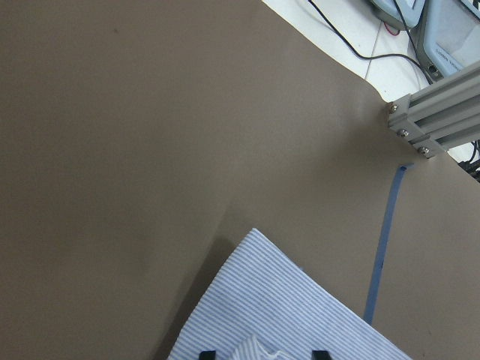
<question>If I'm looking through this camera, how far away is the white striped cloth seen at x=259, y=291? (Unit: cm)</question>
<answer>About 25.6 cm</answer>
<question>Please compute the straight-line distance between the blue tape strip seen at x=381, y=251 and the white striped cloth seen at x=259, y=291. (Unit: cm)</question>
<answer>About 14.3 cm</answer>
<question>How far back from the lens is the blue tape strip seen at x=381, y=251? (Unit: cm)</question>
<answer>About 33.2 cm</answer>
